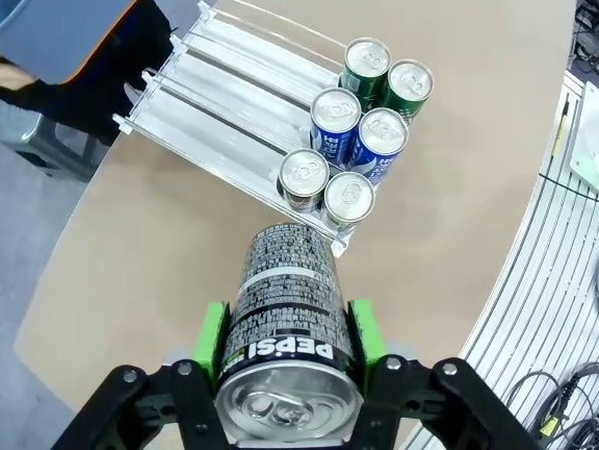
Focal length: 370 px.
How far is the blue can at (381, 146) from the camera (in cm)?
37.0
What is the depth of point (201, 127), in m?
0.523
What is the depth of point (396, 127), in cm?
36.9
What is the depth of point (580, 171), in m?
0.610
